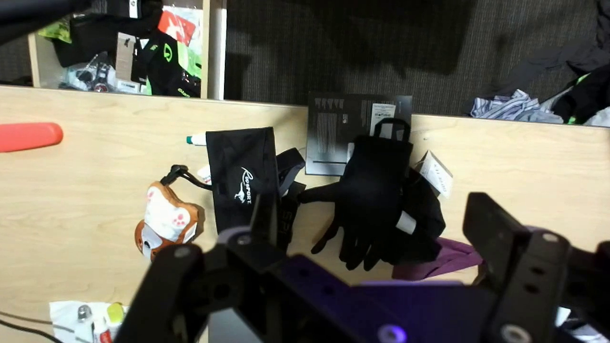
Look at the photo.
[request] The dark box @ column 329, row 133 — depth? [millimetres] Just the number.
[reply] 534
[request] what depth is point column 525, row 20 at
[millimetres] Just the number.
[reply] 1195
[request] Depth to point column 434, row 206, please. [millimetres] Just the number.
[reply] 510
[request] Camera-wise, point column 478, row 16 or point column 466, row 177, which is closer?
[reply] point column 466, row 177
